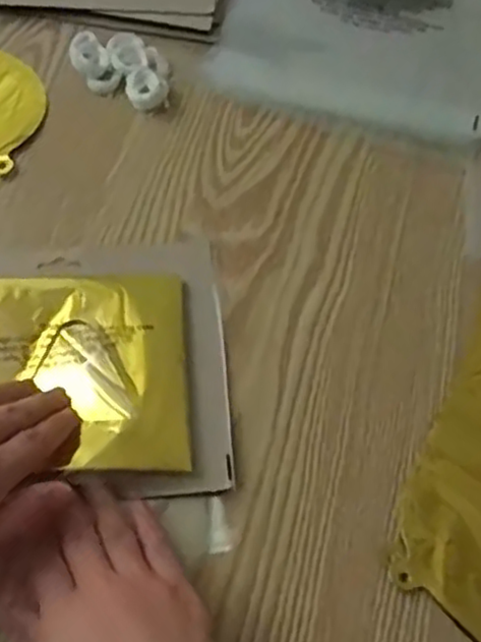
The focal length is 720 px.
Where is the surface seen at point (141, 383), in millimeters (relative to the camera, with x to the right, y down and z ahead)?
(-56, 35, 403)

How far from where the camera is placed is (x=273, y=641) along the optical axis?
0.360 m

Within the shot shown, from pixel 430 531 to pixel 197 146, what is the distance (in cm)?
29.7

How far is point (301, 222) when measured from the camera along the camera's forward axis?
488 millimetres

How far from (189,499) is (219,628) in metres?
0.067

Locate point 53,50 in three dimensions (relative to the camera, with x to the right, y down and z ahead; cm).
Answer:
(-14.2, -20.5, 54.9)

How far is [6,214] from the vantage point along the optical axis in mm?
473

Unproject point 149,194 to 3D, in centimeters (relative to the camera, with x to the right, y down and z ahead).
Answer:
(-6.2, -8.5, 49.0)

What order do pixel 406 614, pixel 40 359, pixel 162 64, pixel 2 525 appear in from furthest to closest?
pixel 162 64 > pixel 40 359 > pixel 406 614 > pixel 2 525

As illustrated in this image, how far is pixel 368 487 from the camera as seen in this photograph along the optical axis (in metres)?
0.402

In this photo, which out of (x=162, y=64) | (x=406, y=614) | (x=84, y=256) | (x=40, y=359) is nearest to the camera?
(x=406, y=614)

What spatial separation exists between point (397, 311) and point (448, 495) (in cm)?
11.8

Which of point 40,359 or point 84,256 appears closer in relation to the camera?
point 40,359

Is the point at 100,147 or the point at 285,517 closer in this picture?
the point at 285,517

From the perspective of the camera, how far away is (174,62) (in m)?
0.545

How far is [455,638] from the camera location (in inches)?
14.45

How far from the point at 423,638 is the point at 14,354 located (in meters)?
0.272

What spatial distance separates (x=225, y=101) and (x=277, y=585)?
340 mm

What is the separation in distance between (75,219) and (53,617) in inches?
10.04

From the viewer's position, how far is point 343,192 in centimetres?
50.2

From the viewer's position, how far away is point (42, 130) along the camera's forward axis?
51.0 cm

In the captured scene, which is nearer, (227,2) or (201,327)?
(201,327)

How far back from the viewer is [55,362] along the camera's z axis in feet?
1.375
